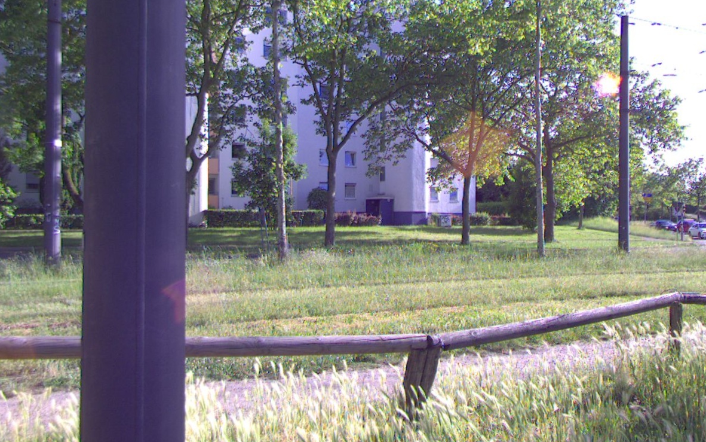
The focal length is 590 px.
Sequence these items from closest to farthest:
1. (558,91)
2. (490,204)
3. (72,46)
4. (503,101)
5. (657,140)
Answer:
(72,46), (657,140), (558,91), (503,101), (490,204)

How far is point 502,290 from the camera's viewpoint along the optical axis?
33.3 feet

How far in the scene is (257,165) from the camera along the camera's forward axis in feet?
120

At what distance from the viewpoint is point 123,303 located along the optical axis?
25.3 ft

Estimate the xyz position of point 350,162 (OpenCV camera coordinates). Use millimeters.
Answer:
(-190, -5028, 53078)

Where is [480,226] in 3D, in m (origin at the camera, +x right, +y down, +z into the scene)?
(9.79, 0.47, 44.88)

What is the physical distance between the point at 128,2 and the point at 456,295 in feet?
27.0

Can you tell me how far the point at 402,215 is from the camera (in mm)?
51523

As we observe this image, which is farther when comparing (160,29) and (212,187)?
(212,187)

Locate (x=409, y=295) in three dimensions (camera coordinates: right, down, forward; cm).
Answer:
(91, 113, 939)

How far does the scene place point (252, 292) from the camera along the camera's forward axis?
9.35m

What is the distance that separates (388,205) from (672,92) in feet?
85.3

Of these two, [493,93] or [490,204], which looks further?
[490,204]

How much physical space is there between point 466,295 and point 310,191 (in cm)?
3898

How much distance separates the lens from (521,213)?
1955 inches

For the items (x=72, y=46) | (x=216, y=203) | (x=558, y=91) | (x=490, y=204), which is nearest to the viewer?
(x=72, y=46)

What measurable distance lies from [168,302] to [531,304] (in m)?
5.19

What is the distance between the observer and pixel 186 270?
1158cm

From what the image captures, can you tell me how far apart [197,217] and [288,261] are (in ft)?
99.7

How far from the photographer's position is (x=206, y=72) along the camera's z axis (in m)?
21.3

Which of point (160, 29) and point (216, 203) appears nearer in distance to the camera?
point (160, 29)

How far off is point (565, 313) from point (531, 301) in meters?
0.98

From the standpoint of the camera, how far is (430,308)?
8242mm
